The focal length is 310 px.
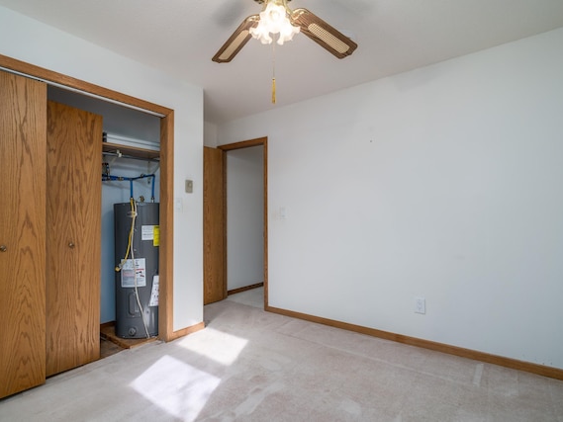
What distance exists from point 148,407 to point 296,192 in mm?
2378

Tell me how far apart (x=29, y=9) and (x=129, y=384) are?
2450 mm

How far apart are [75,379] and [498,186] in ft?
10.9

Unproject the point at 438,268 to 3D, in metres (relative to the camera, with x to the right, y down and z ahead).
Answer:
(1.30, 0.48, 2.62)

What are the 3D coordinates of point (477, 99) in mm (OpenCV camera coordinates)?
(1530, -876, 2479)

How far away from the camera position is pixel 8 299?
177 centimetres

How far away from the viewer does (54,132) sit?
2.14 metres

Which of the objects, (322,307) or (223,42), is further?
(322,307)

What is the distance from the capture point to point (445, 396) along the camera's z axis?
75.6 inches

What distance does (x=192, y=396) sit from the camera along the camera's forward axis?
1.85 meters

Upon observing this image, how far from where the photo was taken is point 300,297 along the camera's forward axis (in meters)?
3.41

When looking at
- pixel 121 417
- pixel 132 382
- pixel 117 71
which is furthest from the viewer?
pixel 117 71

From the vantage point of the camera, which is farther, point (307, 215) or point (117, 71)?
point (307, 215)

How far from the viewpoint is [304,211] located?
3.40m

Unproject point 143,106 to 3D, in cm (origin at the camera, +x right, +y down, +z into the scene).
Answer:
(-116, -89, 253)

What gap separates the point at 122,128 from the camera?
331cm

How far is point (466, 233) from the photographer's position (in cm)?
251

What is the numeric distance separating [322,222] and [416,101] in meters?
1.42

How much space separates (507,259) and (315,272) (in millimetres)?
1645

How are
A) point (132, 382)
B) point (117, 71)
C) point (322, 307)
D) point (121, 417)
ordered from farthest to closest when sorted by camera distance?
point (322, 307) → point (117, 71) → point (132, 382) → point (121, 417)

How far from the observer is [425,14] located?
1.98 meters

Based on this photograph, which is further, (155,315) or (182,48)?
(155,315)

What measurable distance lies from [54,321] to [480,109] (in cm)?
355
